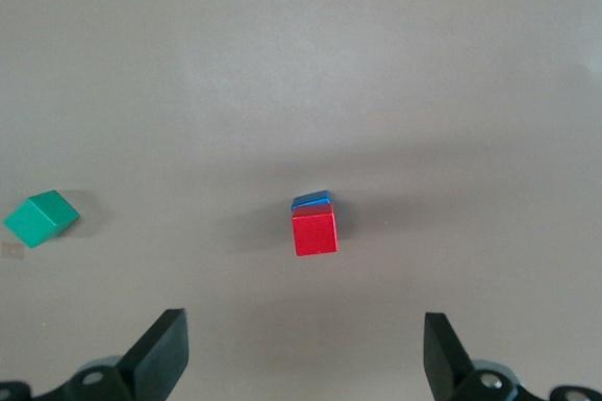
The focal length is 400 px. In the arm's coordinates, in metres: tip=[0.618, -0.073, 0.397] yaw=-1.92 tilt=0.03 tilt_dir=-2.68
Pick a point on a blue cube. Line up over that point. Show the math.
Blue cube: pixel (311, 200)
Spot straight below the gripper: (318, 177)
Gap right in the image ≈ -0.008 m
Gap up in the image ≈ -0.024 m
Image right, in the arm's axes = (cos(yaw), sin(yaw)) = (cos(-1.92), sin(-1.92)) = (-0.342, -0.940)
Image up, in the arm's axes = (-sin(yaw), cos(yaw)) = (0.940, -0.342)
Move = gap right × image right + gap up × image up = -0.008 × (-0.342, -0.940) + (-0.024) × (0.940, -0.342) = (-0.020, 0.016) m
Goal = tip + move = (0.618, -0.073) + (-0.020, 0.016) = (0.598, -0.057) m
Distance to move = √((-0.020)² + 0.016²) = 0.026 m
Lined up already (within 0.02 m)? 0.026 ≥ 0.02, so no
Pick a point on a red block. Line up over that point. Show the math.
Red block: pixel (314, 231)
Spot straight below the gripper: (318, 177)
Gap right in the image ≈ -0.005 m
Gap up in the image ≈ -0.050 m
Image right, in the arm's axes = (cos(yaw), sin(yaw)) = (cos(-1.92), sin(-1.92)) = (-0.342, -0.940)
Image up, in the arm's axes = (-sin(yaw), cos(yaw)) = (0.940, -0.342)
Move = gap right × image right + gap up × image up = -0.005 × (-0.342, -0.940) + (-0.050) × (0.940, -0.342) = (-0.045, 0.022) m
Goal = tip + move = (0.618, -0.073) + (-0.045, 0.022) = (0.573, -0.051) m
Distance to move = √((-0.045)² + 0.022²) = 0.050 m
Lined up already (within 0.02 m)? 0.050 ≥ 0.02, so no
